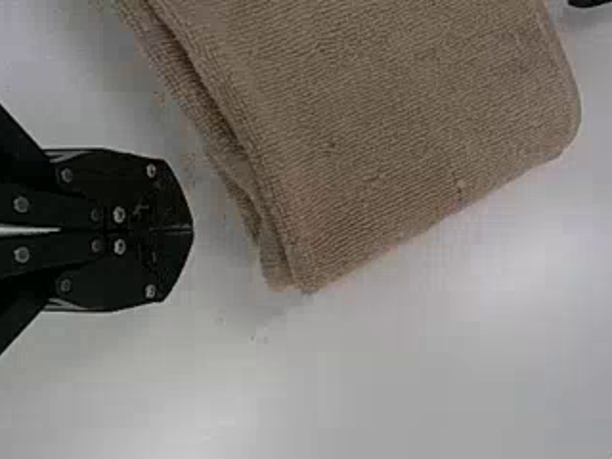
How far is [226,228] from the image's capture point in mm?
230

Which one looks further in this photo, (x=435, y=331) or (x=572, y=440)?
(x=572, y=440)

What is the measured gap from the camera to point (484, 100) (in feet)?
0.66

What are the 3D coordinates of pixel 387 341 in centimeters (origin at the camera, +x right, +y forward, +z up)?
(5.4, 27.4, -7.5)

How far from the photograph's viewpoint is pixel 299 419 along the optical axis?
272 millimetres

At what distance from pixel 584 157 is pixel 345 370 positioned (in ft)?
0.72

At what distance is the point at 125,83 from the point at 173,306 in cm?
11.8

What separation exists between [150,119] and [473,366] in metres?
0.27

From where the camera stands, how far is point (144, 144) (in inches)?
8.30

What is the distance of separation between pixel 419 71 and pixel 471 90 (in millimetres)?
29

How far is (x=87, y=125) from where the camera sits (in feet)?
0.67

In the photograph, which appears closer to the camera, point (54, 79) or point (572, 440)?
point (54, 79)

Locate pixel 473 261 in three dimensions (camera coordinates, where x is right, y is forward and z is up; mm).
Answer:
(114, 275, -21)

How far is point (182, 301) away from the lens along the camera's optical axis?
235 millimetres

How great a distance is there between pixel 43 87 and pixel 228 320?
14.8 centimetres

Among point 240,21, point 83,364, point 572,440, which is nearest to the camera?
point 240,21

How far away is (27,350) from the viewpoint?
8.76 inches

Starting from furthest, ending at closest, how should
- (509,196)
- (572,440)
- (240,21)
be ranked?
1. (572,440)
2. (509,196)
3. (240,21)

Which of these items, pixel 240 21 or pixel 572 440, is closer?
pixel 240 21

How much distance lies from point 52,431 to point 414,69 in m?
0.27

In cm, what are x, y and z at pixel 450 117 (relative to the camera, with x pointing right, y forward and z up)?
(7.1, 20.0, 5.5)

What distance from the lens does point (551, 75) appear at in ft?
0.67

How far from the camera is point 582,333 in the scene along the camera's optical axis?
0.32 m
